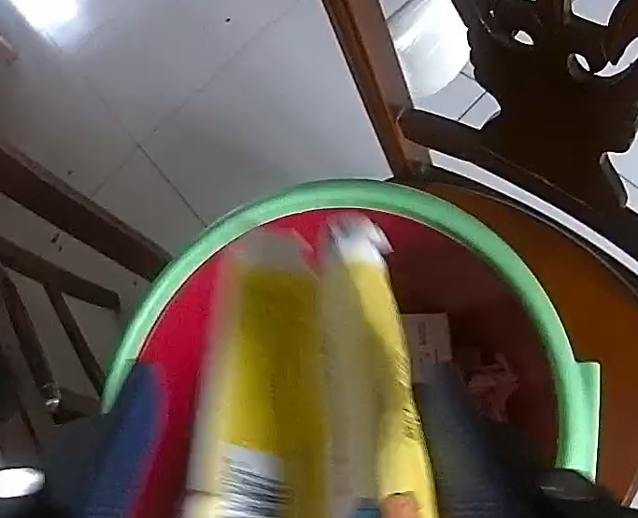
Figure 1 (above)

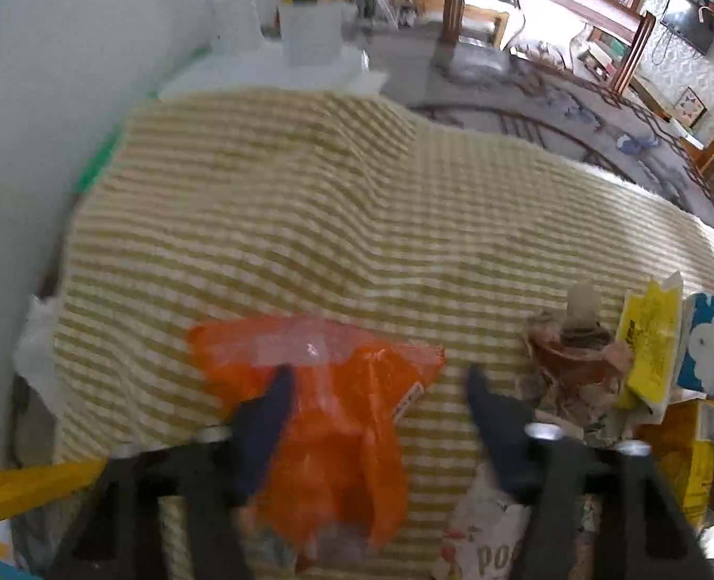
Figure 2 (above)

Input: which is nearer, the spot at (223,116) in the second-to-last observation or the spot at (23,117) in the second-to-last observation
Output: spot at (223,116) in the second-to-last observation
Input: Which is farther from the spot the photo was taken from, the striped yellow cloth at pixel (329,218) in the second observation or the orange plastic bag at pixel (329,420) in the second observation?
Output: striped yellow cloth
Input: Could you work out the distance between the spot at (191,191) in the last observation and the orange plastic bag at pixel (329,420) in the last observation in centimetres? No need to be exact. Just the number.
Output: 16
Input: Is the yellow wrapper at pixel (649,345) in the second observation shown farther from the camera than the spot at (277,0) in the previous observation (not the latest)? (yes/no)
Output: No.
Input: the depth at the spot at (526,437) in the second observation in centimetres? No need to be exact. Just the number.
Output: 7
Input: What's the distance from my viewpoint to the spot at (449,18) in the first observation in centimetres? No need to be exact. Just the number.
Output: 52
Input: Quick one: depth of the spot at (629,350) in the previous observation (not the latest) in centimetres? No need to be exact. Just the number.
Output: 45
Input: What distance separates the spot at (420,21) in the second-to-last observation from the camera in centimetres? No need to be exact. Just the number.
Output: 49
